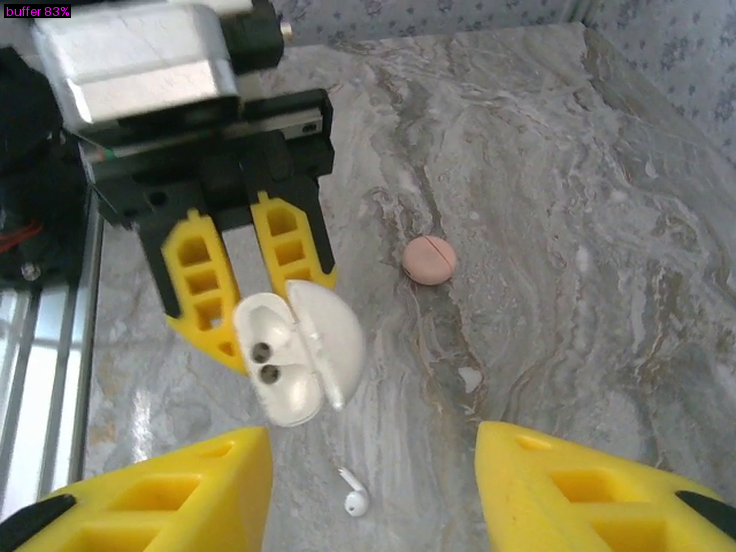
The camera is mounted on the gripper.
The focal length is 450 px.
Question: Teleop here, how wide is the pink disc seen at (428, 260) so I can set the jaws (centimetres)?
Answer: 5.0 cm

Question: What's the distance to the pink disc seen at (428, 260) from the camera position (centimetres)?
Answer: 40.6 cm

